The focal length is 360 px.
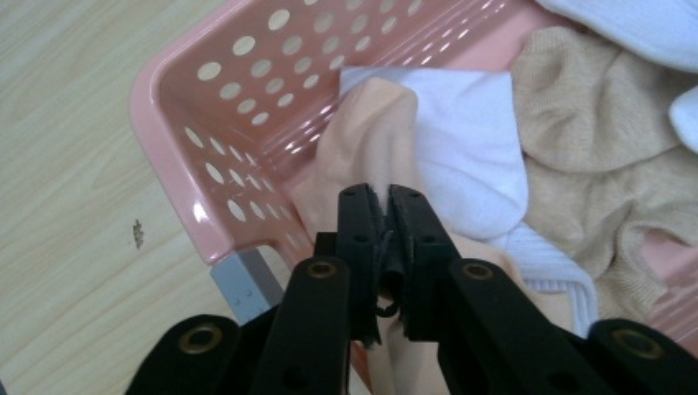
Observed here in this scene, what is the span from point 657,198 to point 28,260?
325mm

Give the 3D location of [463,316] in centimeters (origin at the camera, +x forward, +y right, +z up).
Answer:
(6.4, 2.1, -2.1)

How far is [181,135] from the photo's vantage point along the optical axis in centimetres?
11.5

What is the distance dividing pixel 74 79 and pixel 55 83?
1.3 cm

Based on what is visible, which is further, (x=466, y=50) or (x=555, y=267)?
(x=466, y=50)

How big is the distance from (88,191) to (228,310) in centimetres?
10.8

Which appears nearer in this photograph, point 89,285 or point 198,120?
point 198,120

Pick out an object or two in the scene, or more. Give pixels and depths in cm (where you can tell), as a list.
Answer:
- peach cloth (374, 130)
- pink basket (176, 124): 11.6 cm

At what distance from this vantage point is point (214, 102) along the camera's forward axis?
5.47 inches

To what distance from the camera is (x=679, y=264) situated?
162 millimetres

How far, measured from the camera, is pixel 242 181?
140mm

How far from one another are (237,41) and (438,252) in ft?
0.319

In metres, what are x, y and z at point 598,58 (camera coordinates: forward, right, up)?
(0.162, 0.114, 0.064)

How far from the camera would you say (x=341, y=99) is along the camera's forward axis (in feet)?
0.574

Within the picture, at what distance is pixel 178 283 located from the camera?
192mm

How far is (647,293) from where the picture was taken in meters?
0.151

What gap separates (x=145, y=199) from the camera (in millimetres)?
199

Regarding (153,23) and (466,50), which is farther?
(153,23)
